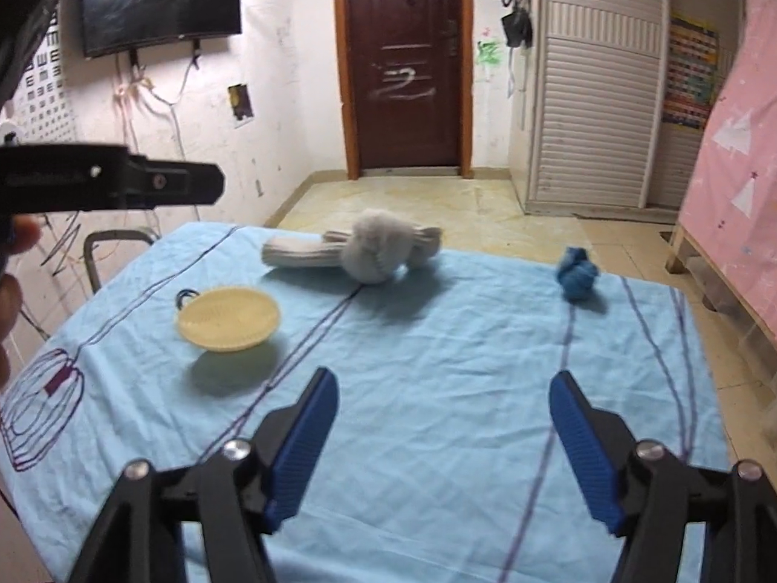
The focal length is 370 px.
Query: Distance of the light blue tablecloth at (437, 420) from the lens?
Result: 19.7cm
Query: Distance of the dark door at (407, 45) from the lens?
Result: 212.1cm
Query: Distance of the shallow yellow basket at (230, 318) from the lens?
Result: 22.7cm
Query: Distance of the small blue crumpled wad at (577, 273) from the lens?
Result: 27.0cm
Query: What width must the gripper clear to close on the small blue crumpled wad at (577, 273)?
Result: 3.3cm
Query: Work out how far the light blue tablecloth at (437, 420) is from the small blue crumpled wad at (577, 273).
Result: 15.3cm
